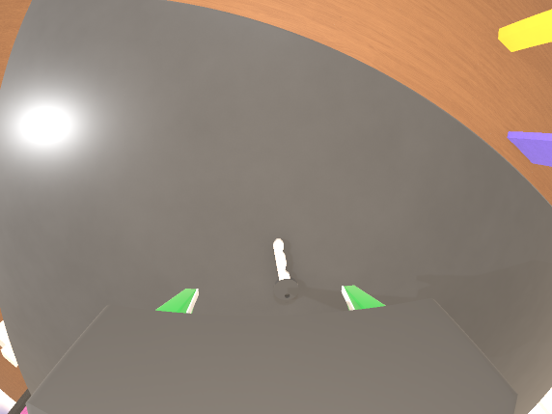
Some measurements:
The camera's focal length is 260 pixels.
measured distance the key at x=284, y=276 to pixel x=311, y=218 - 46 mm
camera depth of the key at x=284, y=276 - 183 mm
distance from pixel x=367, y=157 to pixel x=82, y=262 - 244 mm
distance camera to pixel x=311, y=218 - 177 mm
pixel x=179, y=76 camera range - 150 mm
